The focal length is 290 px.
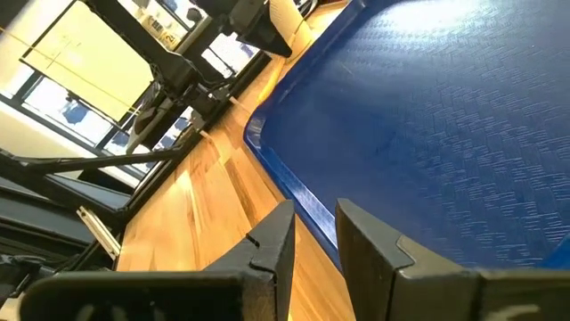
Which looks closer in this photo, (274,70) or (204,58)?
(274,70)

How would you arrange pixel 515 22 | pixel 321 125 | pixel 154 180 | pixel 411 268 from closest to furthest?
pixel 411 268 < pixel 515 22 < pixel 321 125 < pixel 154 180

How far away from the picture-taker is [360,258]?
8.0 centimetres

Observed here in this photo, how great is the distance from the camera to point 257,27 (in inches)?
14.34

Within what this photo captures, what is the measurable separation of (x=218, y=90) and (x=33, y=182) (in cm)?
44.8

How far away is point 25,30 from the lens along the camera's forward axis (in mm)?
2598

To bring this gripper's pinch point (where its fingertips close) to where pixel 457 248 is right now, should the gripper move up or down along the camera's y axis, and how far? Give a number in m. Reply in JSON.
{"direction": "down", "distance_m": 0.036}

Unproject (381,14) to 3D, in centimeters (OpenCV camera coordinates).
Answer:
(14.0, -22.6, 44.1)

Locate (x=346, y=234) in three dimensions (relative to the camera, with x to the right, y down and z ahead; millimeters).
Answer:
(17, 23, 90)

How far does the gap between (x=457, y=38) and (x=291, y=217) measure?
0.302 metres

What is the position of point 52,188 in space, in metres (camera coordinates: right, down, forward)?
(-0.523, 0.059, 0.623)

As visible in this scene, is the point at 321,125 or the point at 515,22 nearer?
the point at 515,22

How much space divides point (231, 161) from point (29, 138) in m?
3.698

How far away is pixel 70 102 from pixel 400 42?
3846 millimetres

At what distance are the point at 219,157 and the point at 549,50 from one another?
484mm

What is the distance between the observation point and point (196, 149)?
2.283 ft

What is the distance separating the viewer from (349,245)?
0.088 meters

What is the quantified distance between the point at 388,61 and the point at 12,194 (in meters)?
3.263

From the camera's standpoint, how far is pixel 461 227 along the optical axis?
0.611 feet

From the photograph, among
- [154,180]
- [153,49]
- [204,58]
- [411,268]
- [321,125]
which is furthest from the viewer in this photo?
[204,58]

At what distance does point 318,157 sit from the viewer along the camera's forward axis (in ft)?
1.103

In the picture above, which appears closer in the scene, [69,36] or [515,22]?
[515,22]

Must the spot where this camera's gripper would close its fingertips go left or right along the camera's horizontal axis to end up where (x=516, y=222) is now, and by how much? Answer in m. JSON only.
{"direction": "right", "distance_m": 0.122}

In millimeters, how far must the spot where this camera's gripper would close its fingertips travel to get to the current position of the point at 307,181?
214

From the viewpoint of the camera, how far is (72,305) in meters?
0.034

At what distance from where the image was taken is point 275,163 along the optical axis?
1.233ft

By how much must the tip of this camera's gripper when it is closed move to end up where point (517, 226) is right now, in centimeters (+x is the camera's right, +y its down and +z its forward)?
(12.1, 2.0, 5.6)
